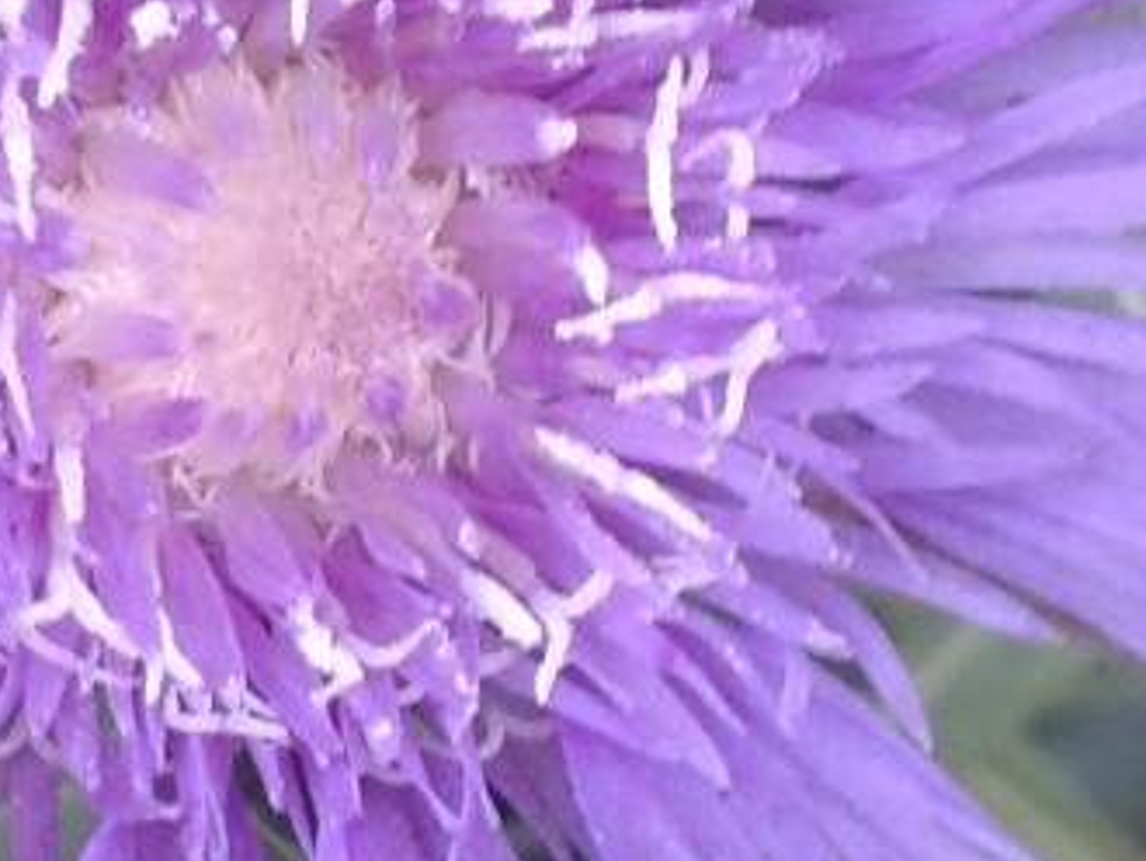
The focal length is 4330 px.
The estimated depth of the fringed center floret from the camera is 0.123 metres.
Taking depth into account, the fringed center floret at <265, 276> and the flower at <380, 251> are 0.004 metres apart.
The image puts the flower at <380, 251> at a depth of 0.124 metres.
